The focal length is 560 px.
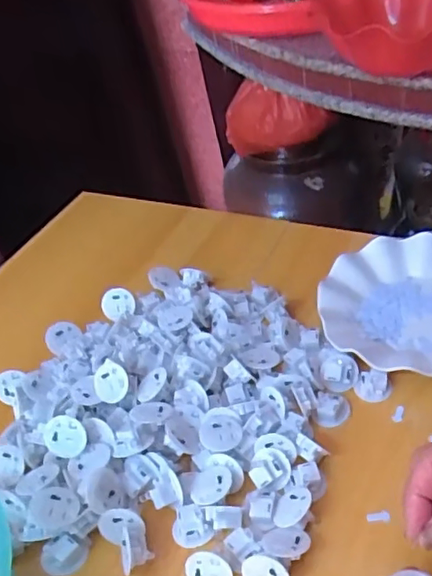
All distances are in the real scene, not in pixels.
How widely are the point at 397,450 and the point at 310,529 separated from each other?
3.84 inches

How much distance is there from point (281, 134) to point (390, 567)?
87.1 cm

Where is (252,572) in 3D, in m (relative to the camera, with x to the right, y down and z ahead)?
(0.024, 0.188, 0.344)

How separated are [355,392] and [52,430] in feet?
0.80

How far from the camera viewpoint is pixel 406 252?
0.57 metres

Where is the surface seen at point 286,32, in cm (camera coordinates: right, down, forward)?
(10.9, -35.1, 86.1)

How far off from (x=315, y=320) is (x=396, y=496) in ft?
0.73

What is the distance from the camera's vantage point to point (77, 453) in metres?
0.44

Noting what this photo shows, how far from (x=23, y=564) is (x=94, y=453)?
3.61 inches

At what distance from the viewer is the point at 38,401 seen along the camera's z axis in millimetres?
510

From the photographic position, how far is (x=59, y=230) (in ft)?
2.33

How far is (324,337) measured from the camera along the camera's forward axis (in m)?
0.51

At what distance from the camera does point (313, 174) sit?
3.619ft

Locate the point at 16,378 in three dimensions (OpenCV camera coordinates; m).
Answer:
(-0.174, 0.087, 0.530)

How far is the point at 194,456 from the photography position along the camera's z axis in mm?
425

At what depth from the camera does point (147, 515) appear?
40.6 cm

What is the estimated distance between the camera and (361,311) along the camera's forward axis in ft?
1.72

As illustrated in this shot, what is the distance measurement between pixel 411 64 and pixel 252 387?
1.458 ft
